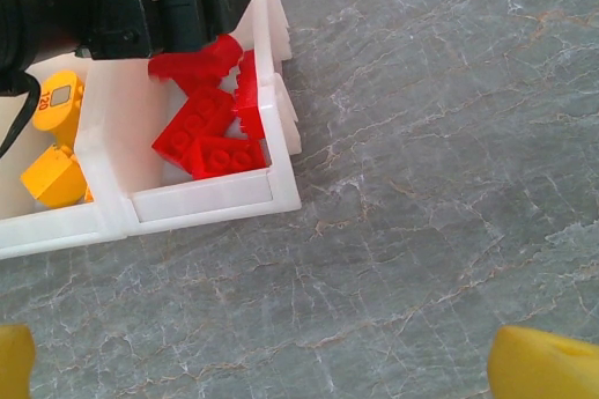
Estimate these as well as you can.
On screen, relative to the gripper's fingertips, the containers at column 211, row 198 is higher.
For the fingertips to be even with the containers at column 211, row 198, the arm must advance 18 centimetres.
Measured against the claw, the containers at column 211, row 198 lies left.
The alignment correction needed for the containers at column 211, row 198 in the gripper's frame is 3 centimetres left and 6 centimetres down.
